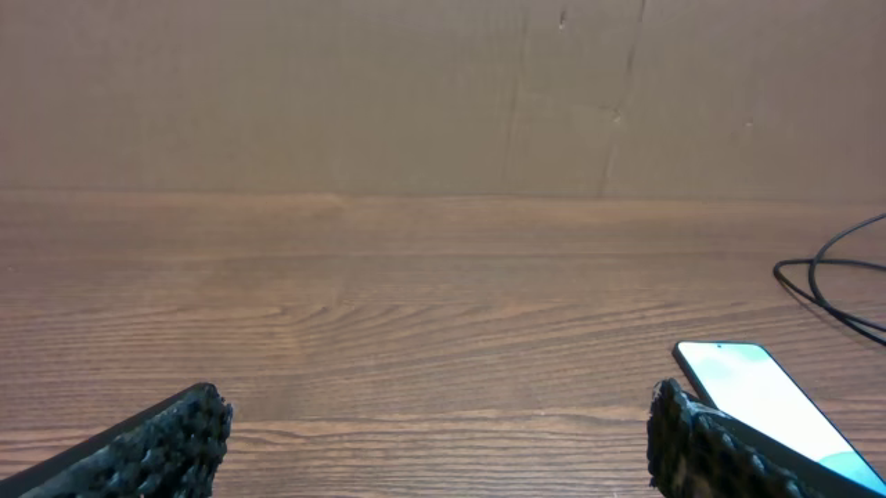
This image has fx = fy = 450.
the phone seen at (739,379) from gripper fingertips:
33.6 cm
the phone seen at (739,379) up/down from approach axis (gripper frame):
down by 16.4 cm
